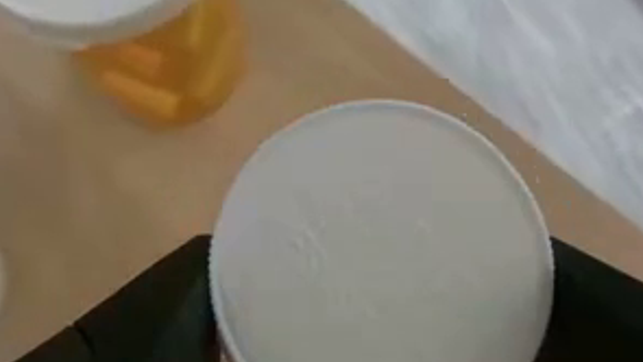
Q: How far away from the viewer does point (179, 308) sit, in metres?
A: 0.080
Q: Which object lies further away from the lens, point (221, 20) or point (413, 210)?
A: point (221, 20)
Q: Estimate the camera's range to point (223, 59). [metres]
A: 0.162
